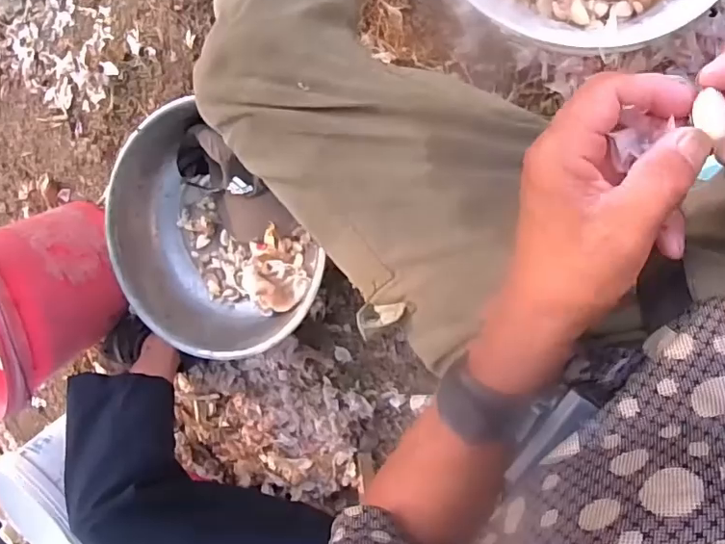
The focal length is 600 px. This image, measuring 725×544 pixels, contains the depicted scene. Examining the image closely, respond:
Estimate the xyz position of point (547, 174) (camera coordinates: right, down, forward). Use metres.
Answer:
(0.084, -0.045, 0.261)

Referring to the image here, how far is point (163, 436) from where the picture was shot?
84.8cm

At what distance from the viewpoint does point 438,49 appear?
744mm

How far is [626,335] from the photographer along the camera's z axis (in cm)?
32.3

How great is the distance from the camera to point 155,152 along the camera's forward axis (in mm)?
881

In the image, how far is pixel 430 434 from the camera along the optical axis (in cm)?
34.2

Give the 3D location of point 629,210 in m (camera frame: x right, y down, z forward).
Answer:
(0.116, -0.027, 0.241)

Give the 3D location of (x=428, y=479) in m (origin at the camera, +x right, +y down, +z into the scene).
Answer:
(0.035, 0.123, 0.337)

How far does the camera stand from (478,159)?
1.399 ft

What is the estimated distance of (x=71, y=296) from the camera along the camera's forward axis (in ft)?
3.18

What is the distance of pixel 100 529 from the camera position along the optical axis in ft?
2.20

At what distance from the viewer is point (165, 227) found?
0.94 meters
